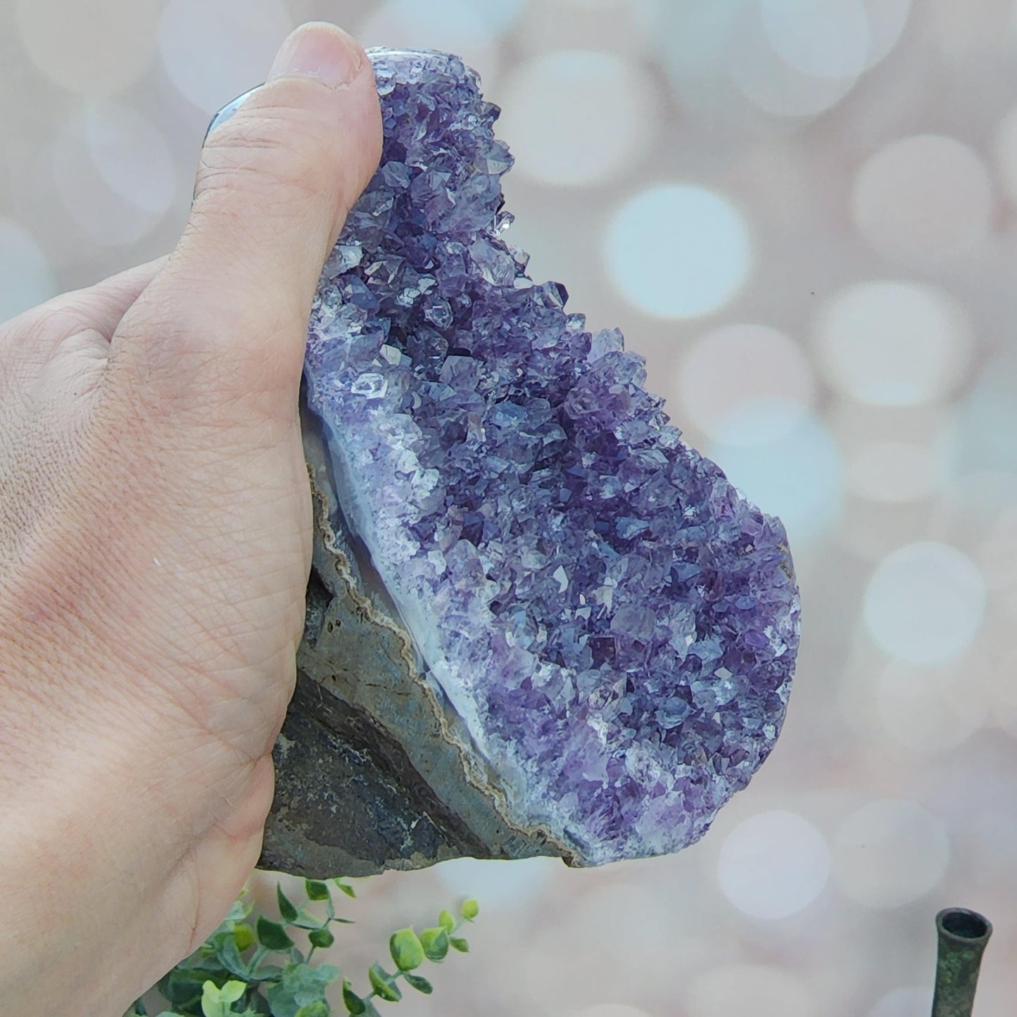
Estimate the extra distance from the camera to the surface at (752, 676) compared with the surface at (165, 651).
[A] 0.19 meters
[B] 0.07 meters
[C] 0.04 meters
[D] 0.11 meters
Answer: C
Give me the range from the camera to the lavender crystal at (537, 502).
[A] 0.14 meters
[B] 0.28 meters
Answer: B
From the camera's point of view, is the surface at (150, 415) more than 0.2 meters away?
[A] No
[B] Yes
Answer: B
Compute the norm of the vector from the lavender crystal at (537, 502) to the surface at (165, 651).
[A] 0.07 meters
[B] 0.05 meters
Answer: A
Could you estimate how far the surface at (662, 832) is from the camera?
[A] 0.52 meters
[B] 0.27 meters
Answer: B
